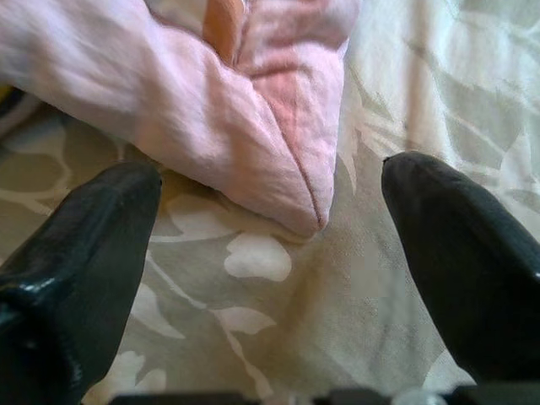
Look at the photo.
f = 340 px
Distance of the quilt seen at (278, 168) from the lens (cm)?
10.3
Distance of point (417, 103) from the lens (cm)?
12.6
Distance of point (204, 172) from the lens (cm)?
10.1
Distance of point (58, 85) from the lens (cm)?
8.3
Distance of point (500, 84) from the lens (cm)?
12.8
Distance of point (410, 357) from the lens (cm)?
10.7
